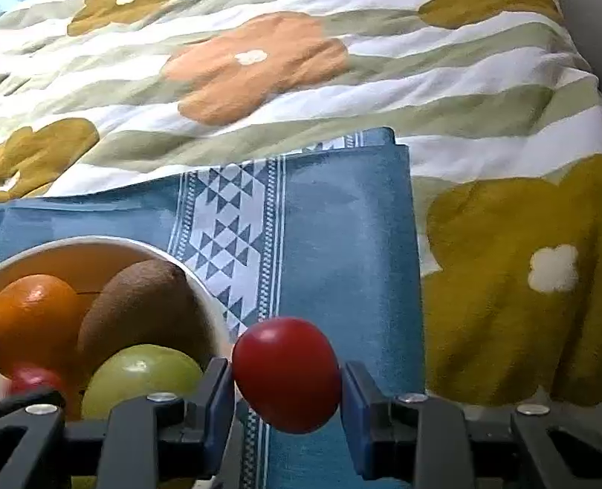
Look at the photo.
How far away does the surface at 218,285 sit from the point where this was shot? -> The range from the camera to the surface at 218,285 is 30.0 cm.
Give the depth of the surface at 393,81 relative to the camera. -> From the lens, the surface at 393,81 is about 71.0 cm away.
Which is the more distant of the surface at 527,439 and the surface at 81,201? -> Comparing the surface at 527,439 with the surface at 81,201, the object at greater depth is the surface at 81,201.
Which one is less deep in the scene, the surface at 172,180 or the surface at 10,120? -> Between the surface at 10,120 and the surface at 172,180, the nearer to the camera turns out to be the surface at 172,180.
